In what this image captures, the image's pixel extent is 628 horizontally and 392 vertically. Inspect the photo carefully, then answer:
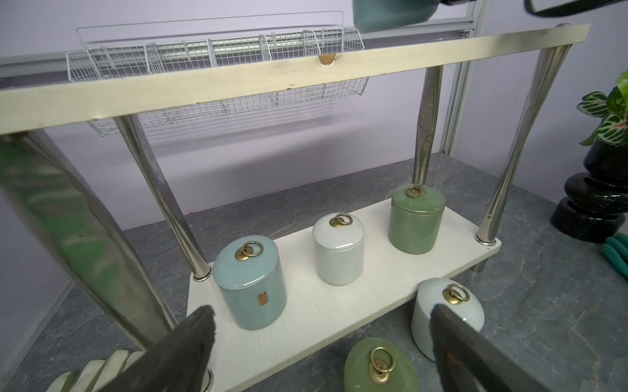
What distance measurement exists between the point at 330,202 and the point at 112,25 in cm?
59.2

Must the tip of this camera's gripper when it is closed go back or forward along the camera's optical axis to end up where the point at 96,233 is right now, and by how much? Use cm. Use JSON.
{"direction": "forward", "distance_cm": 4.9}

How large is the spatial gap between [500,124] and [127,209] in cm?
110.9

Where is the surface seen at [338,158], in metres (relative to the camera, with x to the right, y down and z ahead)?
(0.074, -0.115, 0.763)

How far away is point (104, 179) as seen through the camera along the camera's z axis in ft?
1.845

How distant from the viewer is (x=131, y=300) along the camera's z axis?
0.168 m

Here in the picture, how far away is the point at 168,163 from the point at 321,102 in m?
0.459

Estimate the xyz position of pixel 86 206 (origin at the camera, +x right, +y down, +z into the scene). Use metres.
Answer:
(-0.144, 0.007, 0.138)

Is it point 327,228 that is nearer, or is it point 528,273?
point 327,228

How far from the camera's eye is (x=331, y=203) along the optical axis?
630mm

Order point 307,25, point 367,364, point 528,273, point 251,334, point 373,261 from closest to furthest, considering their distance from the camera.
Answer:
point 367,364 → point 251,334 → point 373,261 → point 528,273 → point 307,25

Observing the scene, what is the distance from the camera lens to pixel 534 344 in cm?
30.5

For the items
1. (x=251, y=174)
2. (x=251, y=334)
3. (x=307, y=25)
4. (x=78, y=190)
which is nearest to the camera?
(x=78, y=190)

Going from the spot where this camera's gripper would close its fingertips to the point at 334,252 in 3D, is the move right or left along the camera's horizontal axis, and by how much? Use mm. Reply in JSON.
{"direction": "right", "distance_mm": 24}

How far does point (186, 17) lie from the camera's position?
0.467 metres

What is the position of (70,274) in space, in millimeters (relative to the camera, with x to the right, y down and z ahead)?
(-154, 48, 137)

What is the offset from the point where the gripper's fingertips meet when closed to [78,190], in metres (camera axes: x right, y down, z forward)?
(-0.145, -0.052, 0.038)

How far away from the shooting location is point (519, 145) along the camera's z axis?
292 millimetres

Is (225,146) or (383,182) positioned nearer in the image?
(225,146)

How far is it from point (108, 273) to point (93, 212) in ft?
0.139

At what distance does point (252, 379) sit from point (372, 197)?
490mm

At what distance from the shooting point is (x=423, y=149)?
0.420m

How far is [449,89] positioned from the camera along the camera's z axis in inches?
30.74

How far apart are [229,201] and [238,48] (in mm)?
398

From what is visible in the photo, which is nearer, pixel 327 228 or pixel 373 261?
pixel 327 228

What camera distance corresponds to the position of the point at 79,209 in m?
0.135

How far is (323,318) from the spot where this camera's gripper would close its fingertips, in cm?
22.5
